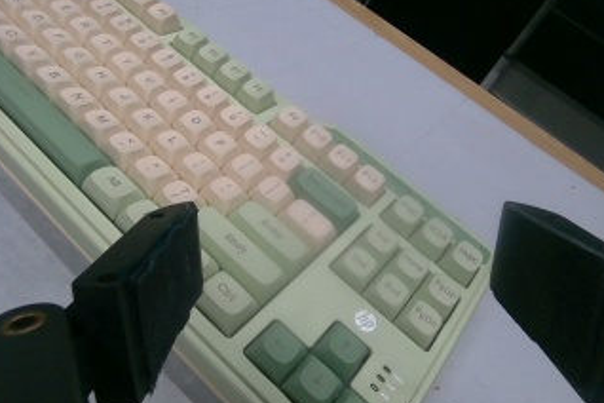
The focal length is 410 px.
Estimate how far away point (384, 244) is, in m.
0.20
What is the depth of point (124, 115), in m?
0.21
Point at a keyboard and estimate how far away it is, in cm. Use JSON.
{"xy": [130, 120], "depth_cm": 20.5}
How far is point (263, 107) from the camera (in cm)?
24.3
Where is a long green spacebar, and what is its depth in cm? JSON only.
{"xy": [6, 86], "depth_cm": 19.2}
